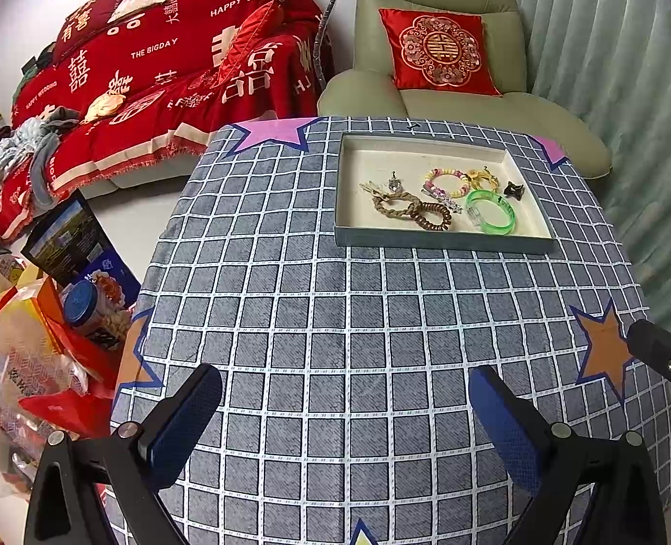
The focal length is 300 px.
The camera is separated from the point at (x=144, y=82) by 1106 mm.
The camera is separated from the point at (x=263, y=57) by 705 mm.
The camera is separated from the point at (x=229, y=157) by 474 mm.
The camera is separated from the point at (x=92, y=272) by 466 mm.
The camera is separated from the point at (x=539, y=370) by 254 mm.
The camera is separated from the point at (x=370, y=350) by 282 mm.
